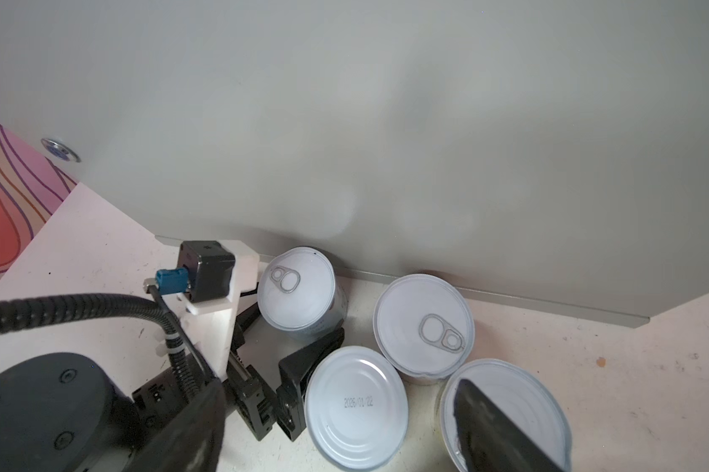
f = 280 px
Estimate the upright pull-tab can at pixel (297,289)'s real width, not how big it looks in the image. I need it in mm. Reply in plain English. For the upright pull-tab can at pixel (297,289), the width is 74 millimetres.
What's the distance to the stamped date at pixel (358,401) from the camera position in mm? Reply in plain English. Relative to the camera, the stamped date at pixel (358,401) sits at a depth of 205 millimetres.
